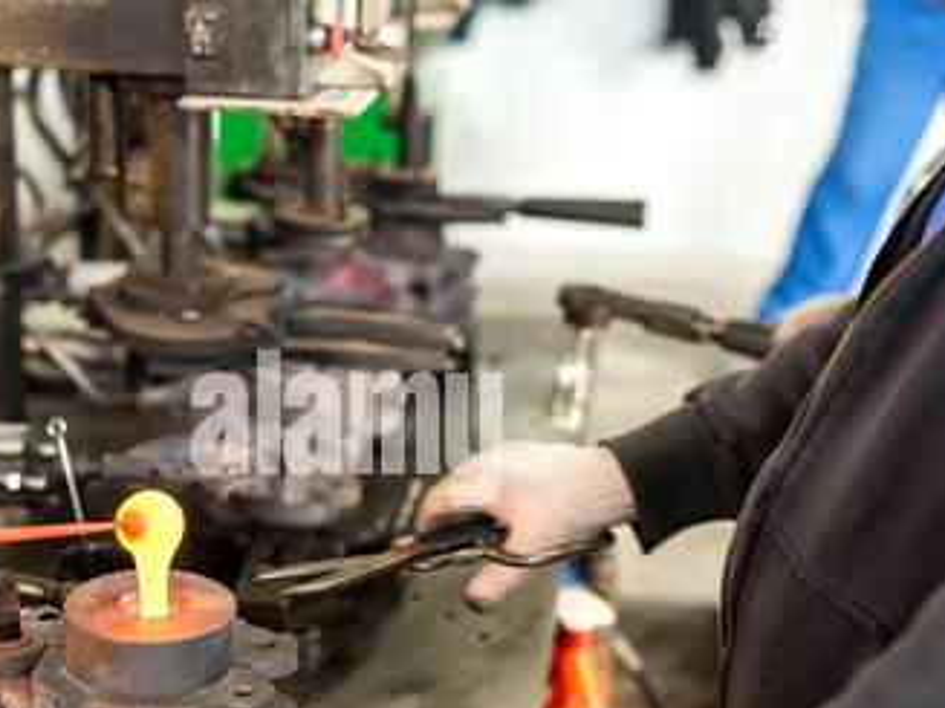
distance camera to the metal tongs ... 1.7 meters.
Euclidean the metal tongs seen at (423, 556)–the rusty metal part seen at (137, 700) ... 0.3 meters.
